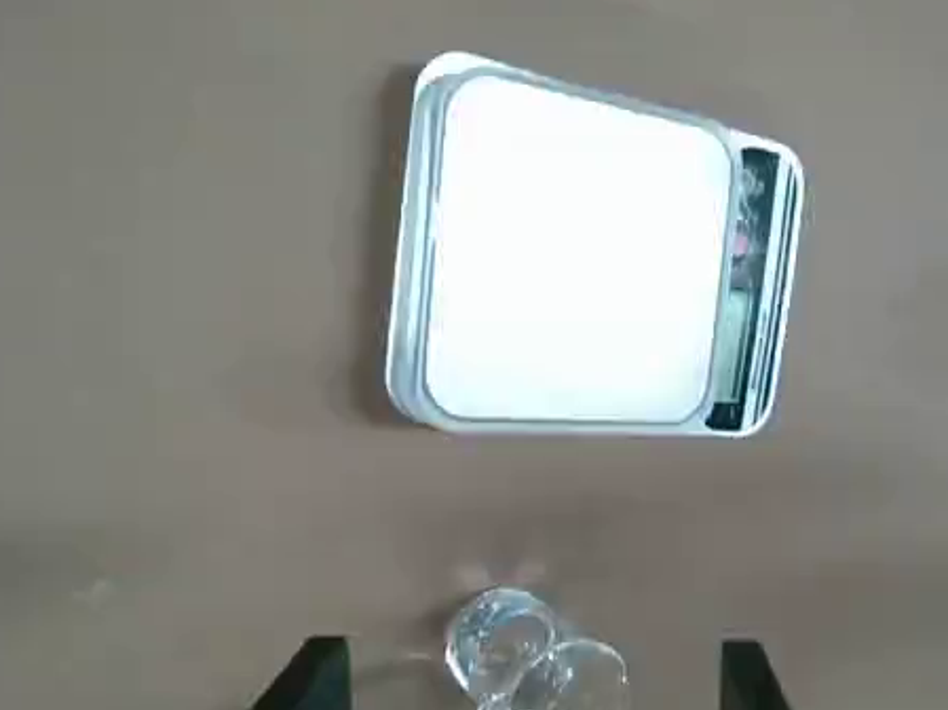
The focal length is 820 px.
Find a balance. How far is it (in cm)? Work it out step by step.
Position in the image: (579, 252)
Opposite edges: (574, 433), (614, 95)
Size in the image = √((614 − 574)² + (433 − 95)²) = 340 px
Physical size ≈ 14.3 cm
Distance from the camera = focal length × physical size ÷ size in the image = 820 × 14.3 ÷ 340 = 34.5 cm
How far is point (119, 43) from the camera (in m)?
0.283
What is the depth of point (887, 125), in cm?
46.3
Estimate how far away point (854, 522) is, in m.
0.494
